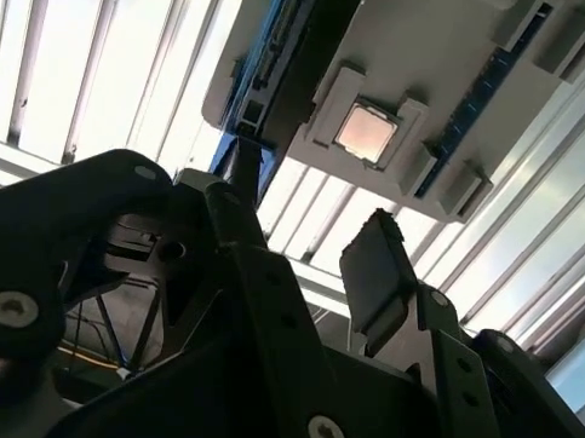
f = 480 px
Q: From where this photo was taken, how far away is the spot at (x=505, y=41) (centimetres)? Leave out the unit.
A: 28.6
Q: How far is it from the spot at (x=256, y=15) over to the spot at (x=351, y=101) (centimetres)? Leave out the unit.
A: 8.0
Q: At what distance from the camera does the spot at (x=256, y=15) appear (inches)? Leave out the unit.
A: 11.6
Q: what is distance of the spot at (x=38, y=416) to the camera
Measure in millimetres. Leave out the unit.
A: 61
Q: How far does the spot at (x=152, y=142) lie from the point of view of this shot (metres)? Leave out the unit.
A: 0.347
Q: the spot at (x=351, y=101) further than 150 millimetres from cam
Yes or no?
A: Yes
